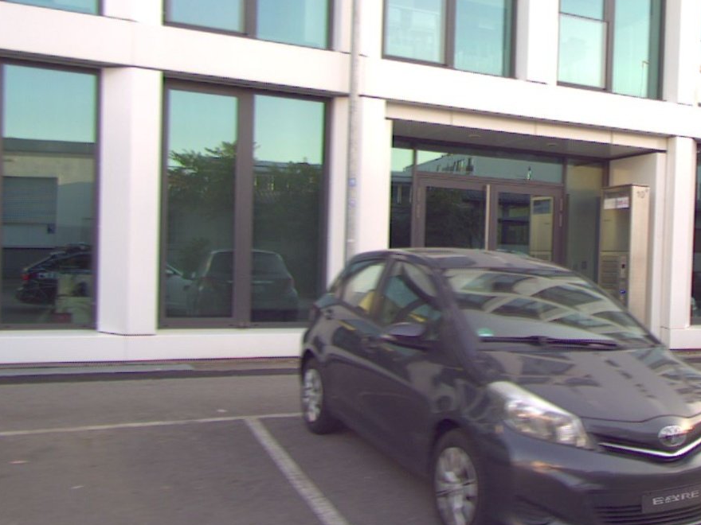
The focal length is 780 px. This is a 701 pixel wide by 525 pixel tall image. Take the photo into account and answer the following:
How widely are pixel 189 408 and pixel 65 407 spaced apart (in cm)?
101

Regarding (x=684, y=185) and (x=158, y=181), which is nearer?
(x=158, y=181)

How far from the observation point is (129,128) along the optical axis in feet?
30.5

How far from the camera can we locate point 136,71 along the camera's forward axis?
9.33 metres

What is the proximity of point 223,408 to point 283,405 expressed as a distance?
0.53 metres

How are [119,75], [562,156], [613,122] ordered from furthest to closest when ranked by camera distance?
[562,156] > [613,122] > [119,75]

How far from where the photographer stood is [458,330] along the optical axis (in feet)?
14.1

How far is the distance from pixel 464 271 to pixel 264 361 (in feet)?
16.6

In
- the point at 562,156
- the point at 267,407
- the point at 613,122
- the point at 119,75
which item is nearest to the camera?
the point at 267,407

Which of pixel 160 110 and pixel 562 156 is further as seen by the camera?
pixel 562 156

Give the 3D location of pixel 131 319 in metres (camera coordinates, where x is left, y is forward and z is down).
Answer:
(2.43, 9.36, 0.63)

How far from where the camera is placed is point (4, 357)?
8.99m

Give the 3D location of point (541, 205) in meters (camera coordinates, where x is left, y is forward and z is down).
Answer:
(-3.36, 13.47, -0.96)

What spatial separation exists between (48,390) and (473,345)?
502cm

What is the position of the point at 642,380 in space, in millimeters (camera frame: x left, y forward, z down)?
(-1562, 4003, 606)

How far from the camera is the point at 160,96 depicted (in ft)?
32.1

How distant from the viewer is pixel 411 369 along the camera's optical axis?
4441mm

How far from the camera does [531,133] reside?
11.3 meters

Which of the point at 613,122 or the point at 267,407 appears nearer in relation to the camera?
the point at 267,407

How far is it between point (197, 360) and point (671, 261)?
23.5 ft

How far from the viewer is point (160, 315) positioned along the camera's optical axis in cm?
983

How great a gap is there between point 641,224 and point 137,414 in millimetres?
8314

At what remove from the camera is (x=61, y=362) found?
9192 mm
